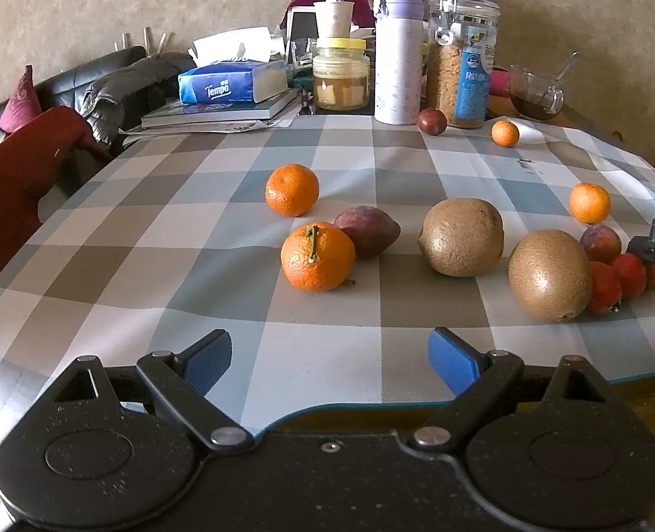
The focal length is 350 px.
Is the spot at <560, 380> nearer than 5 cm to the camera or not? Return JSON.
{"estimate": false}

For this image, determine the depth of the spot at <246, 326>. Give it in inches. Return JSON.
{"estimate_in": 7.4}

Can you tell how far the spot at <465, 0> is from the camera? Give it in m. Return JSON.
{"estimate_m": 0.313}

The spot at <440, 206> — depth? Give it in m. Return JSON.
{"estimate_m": 0.202}

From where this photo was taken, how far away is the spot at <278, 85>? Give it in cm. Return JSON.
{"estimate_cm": 50.8}

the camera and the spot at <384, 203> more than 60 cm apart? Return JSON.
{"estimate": false}

